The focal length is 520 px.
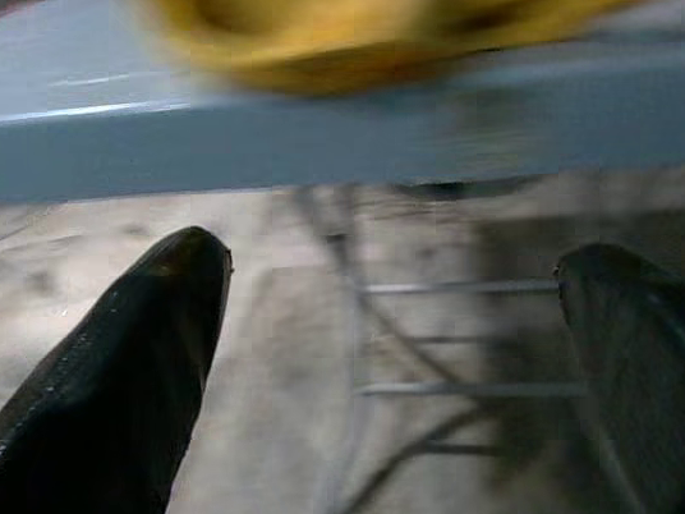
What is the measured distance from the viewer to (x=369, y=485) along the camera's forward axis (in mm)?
811

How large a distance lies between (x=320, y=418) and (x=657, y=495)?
2.858 ft

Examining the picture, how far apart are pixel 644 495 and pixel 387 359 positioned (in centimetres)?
90.4

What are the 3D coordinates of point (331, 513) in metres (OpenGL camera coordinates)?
(-0.015, -0.381, -0.762)

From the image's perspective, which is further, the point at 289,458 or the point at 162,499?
the point at 289,458

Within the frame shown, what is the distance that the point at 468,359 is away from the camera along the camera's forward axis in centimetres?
92.6

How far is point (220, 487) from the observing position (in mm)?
847

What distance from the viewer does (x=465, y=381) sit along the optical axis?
2.908 ft

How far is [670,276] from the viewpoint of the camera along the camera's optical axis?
0.073 m

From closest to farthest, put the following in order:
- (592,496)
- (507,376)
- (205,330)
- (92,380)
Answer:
1. (92,380)
2. (205,330)
3. (592,496)
4. (507,376)

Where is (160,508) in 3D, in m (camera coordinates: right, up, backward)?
(-0.025, -0.035, -0.072)

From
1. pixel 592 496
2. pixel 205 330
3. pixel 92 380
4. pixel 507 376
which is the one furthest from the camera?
pixel 507 376

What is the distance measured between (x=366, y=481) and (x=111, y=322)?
0.829 m

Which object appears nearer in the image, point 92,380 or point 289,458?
point 92,380

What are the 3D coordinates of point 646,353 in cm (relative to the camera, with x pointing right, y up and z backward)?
(4.3, -1.4, -7.1)

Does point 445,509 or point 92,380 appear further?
point 445,509

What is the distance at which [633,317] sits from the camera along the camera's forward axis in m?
0.074

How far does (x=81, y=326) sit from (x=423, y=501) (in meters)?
0.825

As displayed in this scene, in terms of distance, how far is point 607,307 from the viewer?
8.1 cm

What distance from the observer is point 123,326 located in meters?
0.066

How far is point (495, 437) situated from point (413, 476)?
0.486 ft

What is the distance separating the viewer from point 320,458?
0.851m

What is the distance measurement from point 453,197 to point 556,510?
1.632ft
